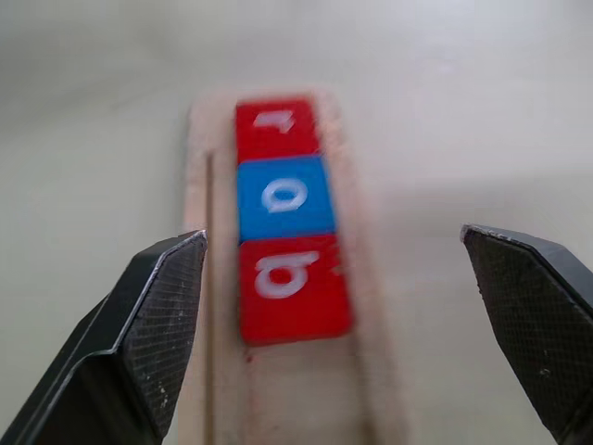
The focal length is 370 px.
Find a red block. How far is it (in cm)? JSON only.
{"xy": [293, 283], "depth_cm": 10.7}
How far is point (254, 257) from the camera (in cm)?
11.1
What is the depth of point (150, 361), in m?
0.064
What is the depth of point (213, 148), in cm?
14.0
